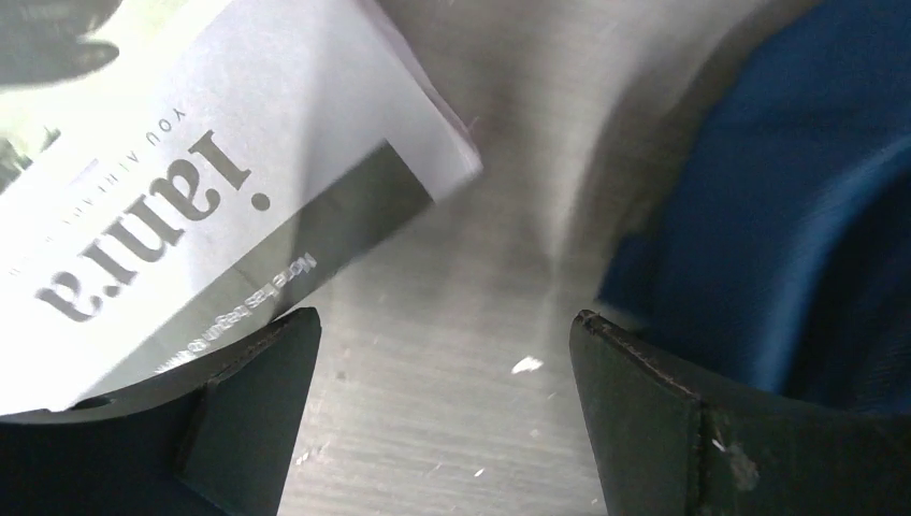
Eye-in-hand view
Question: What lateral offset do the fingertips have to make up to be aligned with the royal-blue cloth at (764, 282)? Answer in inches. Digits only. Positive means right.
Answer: 3

